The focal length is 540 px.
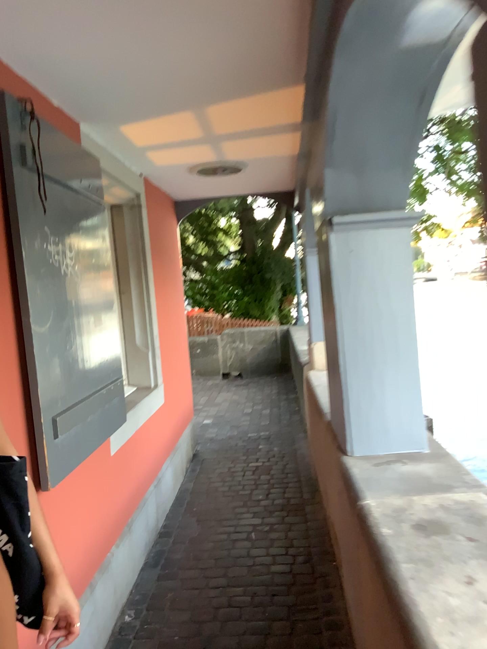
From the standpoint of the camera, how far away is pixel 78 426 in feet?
6.30

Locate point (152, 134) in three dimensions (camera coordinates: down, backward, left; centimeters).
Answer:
(-92, -271, 45)

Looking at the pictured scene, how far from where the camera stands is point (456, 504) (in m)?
1.58

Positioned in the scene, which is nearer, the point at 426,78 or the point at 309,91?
the point at 426,78

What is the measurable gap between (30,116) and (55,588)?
1.37 m

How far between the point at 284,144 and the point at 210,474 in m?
2.38

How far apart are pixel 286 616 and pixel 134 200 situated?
2438 mm

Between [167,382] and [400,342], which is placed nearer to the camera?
[400,342]

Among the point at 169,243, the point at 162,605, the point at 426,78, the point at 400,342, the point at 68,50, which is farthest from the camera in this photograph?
the point at 169,243

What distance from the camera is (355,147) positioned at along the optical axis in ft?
5.95

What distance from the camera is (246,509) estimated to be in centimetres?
331

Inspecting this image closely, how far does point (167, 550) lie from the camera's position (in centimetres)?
287

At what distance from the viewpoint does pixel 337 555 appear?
99.1 inches

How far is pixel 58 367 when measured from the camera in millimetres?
1809

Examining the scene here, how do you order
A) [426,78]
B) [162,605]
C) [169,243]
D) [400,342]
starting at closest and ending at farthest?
[426,78] → [400,342] → [162,605] → [169,243]

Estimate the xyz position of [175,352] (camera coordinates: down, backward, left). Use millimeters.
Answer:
(273, -4199, 525)

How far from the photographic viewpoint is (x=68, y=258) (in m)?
1.98

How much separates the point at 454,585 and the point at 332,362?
51.7 inches

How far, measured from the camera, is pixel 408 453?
2.02 m

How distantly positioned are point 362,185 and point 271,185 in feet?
7.92

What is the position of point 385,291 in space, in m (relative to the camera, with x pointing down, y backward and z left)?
(-0.10, -2.05, -0.54)

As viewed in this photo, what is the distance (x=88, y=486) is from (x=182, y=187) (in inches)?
107
